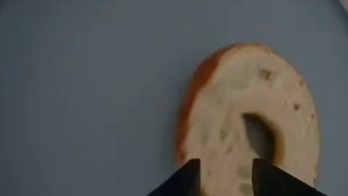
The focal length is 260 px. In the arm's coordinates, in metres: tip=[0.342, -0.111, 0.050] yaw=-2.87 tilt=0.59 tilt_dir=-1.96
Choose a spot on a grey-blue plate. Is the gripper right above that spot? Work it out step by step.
Grey-blue plate: pixel (69, 99)
Going straight down, the gripper lands at: (204, 168)
Error right in the picture ≈ -0.067 m
Error up in the picture ≈ 0.035 m
Picture right, in the arm's axes = (cos(yaw), sin(yaw)) = (cos(-2.87), sin(-2.87)) = (-0.963, -0.268)
Picture up, in the arm's axes = (-sin(yaw), cos(yaw)) = (0.268, -0.963)
Move = error right × picture right + error up × picture up = -0.067 × (-0.963, -0.268) + 0.035 × (0.268, -0.963) = (0.074, -0.016) m
New position = tip + move = (0.342, -0.111) + (0.074, -0.016) = (0.416, -0.127) m
Distance to move = √(0.074² + (-0.016)²) = 0.076 m
Lined up (within 0.02 m)? 0.076 ≥ 0.02, so no
